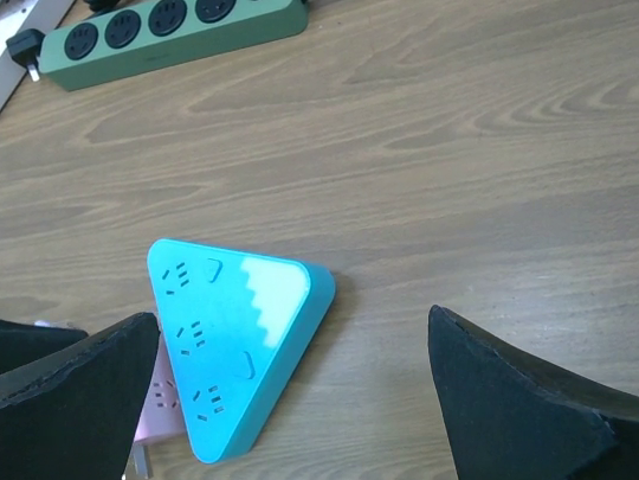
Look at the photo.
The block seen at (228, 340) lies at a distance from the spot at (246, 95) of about 7.8 inches.
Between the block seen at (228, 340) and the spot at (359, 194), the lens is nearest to the block seen at (228, 340).
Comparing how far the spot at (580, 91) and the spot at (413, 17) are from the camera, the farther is the spot at (413, 17).
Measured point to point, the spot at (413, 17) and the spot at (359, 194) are 5.5 inches apart.
